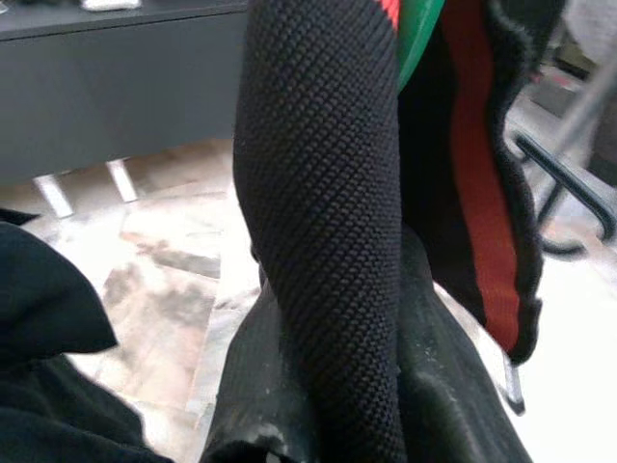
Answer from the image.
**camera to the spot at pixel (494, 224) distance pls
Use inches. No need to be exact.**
Roughly 3 in.

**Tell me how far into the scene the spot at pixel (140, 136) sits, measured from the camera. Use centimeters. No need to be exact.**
Roughly 98 cm.

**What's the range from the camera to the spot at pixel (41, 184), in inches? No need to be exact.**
Roughly 40 in.

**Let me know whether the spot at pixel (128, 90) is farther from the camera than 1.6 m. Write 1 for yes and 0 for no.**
0

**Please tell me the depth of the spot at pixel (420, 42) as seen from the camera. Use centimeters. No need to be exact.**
Roughly 6 cm.

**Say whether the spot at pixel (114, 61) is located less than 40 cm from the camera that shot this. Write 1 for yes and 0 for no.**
0

